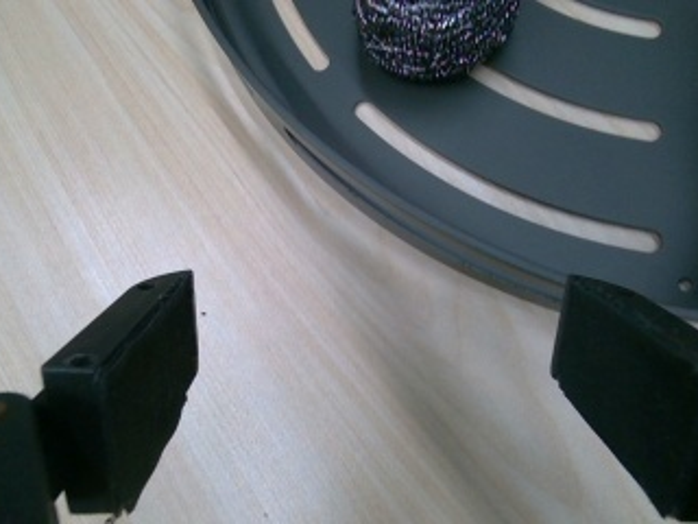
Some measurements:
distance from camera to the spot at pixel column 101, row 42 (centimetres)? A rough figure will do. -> 21 cm
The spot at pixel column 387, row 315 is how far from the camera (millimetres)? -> 171 mm
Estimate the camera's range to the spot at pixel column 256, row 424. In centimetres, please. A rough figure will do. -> 17 cm
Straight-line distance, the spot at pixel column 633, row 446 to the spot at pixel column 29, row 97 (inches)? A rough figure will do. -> 10 in
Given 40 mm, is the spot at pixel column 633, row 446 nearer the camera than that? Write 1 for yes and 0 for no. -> 0
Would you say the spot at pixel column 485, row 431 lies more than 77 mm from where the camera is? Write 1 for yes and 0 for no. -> 1
